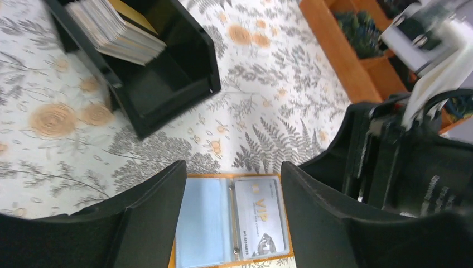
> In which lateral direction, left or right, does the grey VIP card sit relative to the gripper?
right
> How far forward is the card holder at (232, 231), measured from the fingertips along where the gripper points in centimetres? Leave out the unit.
1.3
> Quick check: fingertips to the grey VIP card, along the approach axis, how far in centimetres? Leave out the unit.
2.2
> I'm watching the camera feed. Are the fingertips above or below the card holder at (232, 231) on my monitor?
above
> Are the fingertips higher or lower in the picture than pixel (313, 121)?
lower
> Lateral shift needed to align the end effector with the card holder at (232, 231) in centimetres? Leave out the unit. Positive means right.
-0.4
